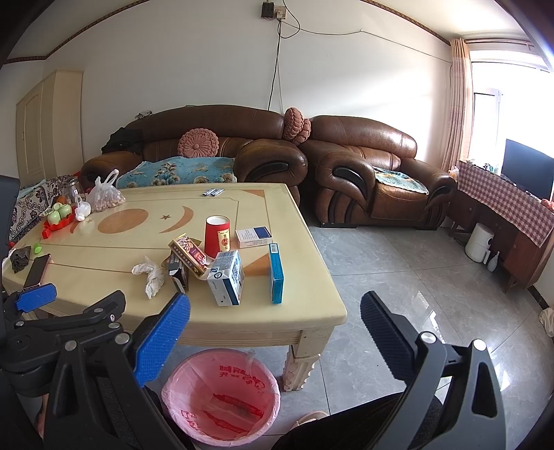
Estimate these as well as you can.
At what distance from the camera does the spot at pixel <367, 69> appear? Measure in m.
1.67 m
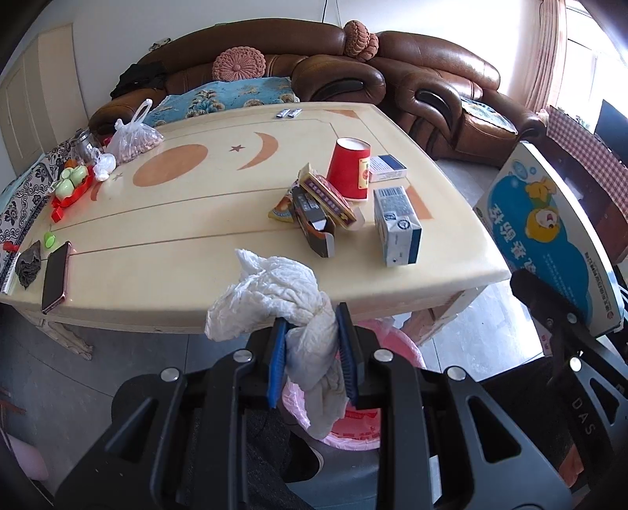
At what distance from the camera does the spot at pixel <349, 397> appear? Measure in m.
0.07 m
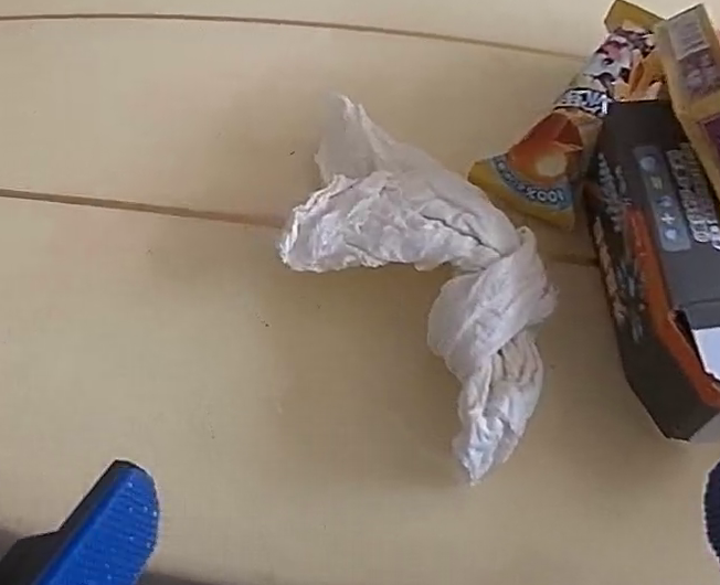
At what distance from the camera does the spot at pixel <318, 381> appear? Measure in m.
0.20 m
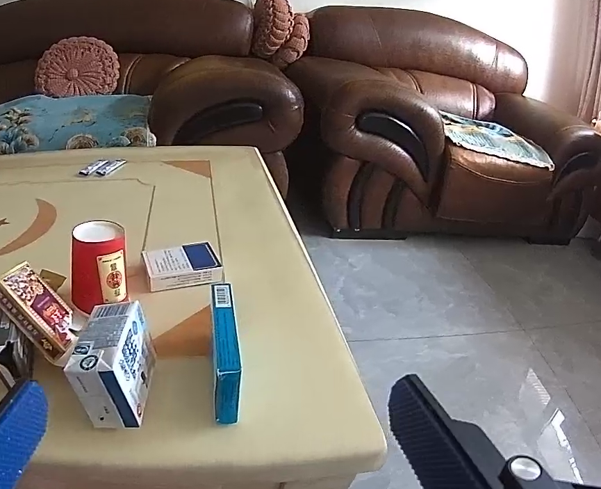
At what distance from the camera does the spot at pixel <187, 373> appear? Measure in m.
0.36 m
